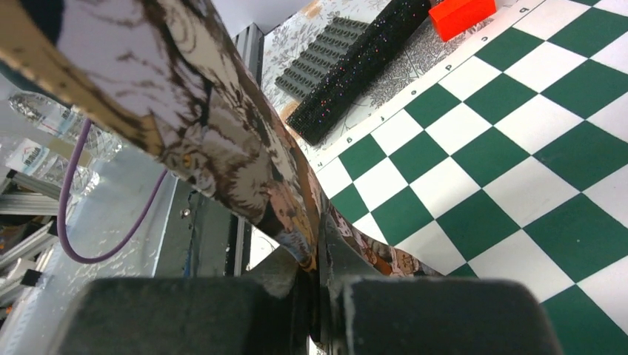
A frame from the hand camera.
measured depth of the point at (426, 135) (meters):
0.262
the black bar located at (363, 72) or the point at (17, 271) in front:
black bar located at (363, 72)
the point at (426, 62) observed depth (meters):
0.308
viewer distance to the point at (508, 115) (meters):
0.231
